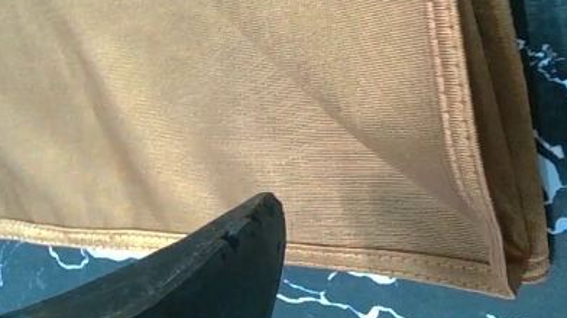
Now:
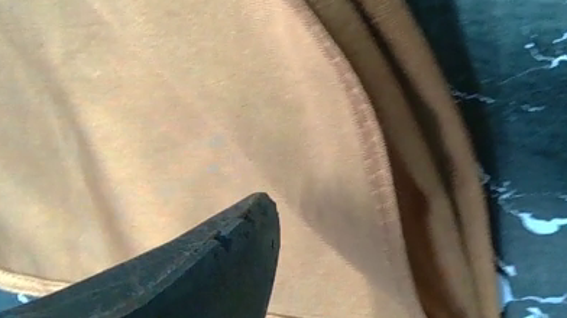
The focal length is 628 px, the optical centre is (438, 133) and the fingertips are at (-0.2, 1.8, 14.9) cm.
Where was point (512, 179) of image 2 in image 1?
[551, 41]
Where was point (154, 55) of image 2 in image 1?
out of view
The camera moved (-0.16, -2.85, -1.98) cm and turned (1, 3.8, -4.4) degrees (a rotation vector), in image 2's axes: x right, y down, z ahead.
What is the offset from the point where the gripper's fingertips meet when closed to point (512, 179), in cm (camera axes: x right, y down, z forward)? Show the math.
Match in image 1: (551, 41)
Lens distortion: small
With the camera's turn undone = (551, 41) rotated by (-1, -3.8, 4.4) degrees = (514, 60)
Parallax in y = 60 - 179 = -119 px
Pixels from centre = 60 - 133 = -73 px
Depth = (focal length · move down - pixels from centre · move ahead) / parallax = (628 · (-2.85) - (-73) · (-1.98)) / (-119) = (-1789.8 - 144.54) / (-119) = -1934.34 / (-119) = 16.3 cm
Right of the camera = (x - centre x) · depth / focal length = (512 - 438) · 16.3 / 628 = 1.9 cm
Down from the camera = (y - centre y) · depth / focal length = (179 - 133) · 16.3 / 628 = 1.2 cm
From the fingertips = (right, down, depth) - fingertips = (1.9, 1.2, 16.3) - (-0.2, 1.8, 14.9) = (2.1, -0.6, 1.4) cm
Between the fingers? maybe
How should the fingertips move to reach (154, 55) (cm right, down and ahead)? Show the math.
Match in image 1: out of view, so can't triangulate
Estimated depth ≈ 17.8 cm
Right of the camera = (x - centre x) · depth / focal length = (154 - 438) · 17.8 / 628 = -8.0 cm
Down from the camera = (y - centre y) · depth / focal length = (55 - 133) · 17.8 / 628 = -2.2 cm
From the fingertips = (right, down, depth) - fingertips = (-8.0, -2.2, 17.8) - (-0.2, 1.8, 14.9) = (-7.8, -4.0, 2.9) cm
Between the fingers? no
